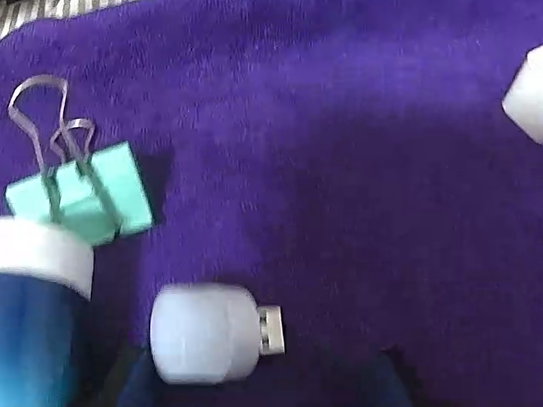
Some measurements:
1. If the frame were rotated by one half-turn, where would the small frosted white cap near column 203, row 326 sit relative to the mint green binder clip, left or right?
left
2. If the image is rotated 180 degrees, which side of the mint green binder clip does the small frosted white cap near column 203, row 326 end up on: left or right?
left
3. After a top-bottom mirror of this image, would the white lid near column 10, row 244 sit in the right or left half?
left
